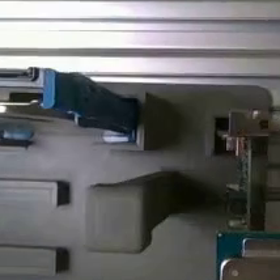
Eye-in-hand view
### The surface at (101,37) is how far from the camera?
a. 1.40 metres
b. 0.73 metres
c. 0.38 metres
c

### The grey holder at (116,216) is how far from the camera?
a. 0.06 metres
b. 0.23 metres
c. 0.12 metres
b

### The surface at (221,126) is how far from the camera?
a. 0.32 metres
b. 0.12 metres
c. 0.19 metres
a

